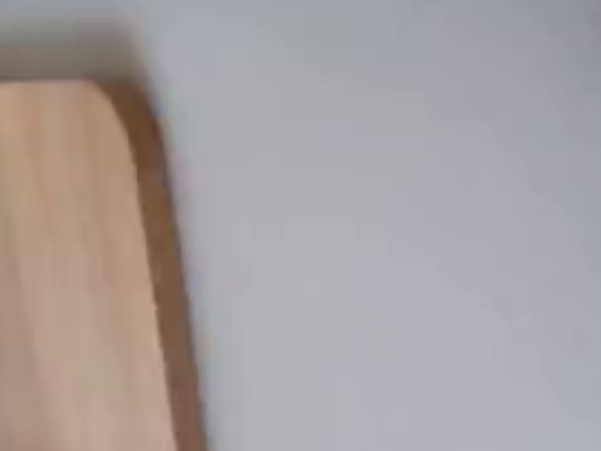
How far is point (90, 181) from where the picture was taken? A rough figure will do. Answer: About 176 millimetres
If I'm looking through this camera, how far away is the board at (64, 317)? A rough figure will do. Answer: About 195 millimetres
From where this photo was taken, how far away is point (451, 242)? A rough figure will do. Answer: About 131 millimetres
Judging from the image, how far is the board at (64, 317) from point (16, 266)? A rough figure will do. Answer: About 20 millimetres
What's the camera's distance to point (16, 266)? A rough figure will do. Answer: About 202 millimetres
Given 91 millimetres, is point (136, 210) nearer the camera than that? Answer: No
